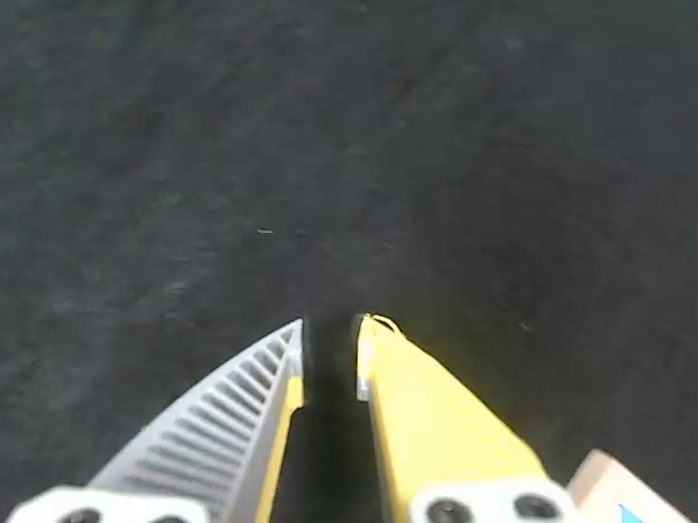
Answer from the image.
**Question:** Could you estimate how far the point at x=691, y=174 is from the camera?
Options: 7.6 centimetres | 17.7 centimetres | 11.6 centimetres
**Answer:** 17.7 centimetres

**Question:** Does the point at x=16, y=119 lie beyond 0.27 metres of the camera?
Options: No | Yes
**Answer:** No

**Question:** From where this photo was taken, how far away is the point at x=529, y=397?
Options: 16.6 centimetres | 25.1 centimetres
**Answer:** 16.6 centimetres

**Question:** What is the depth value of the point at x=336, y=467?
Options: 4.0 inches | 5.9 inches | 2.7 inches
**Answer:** 5.9 inches

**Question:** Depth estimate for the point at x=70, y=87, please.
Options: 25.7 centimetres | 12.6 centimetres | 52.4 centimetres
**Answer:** 12.6 centimetres

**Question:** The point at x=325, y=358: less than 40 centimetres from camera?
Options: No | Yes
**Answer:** Yes

